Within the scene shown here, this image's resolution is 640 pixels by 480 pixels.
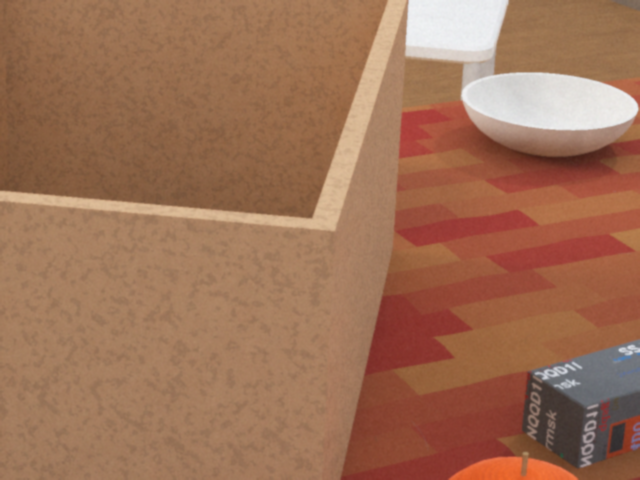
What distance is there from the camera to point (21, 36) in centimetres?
108.7

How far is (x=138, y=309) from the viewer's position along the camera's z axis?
0.734 meters

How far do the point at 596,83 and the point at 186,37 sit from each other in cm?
40.7

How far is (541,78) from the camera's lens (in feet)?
4.489

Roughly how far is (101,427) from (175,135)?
372mm

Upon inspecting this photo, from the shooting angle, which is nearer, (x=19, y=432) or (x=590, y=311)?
(x=19, y=432)

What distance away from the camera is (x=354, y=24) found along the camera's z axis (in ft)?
3.468

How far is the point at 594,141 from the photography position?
1.265 m

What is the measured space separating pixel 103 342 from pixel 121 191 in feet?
1.268

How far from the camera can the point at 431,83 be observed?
13.442 ft

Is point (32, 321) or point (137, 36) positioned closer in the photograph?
point (32, 321)

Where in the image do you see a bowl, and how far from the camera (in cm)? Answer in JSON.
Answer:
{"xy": [548, 110], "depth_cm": 136.2}

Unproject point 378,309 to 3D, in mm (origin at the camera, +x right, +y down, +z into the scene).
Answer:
(35, 41, 1035)

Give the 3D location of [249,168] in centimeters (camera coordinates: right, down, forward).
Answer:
(-4.4, -4.5, 110.2)

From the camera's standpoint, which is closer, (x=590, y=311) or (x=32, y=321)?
(x=32, y=321)

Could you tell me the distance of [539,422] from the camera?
89.9 centimetres

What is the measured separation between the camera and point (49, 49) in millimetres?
1088

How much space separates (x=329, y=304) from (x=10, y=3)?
0.443 meters
